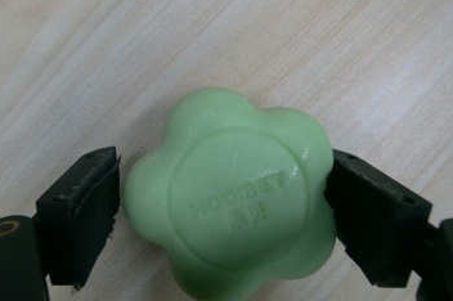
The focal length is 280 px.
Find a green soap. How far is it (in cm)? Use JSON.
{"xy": [224, 202], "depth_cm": 7.6}
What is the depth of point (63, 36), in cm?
11.1
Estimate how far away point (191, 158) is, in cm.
6.7
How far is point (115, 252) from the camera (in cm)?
11.1
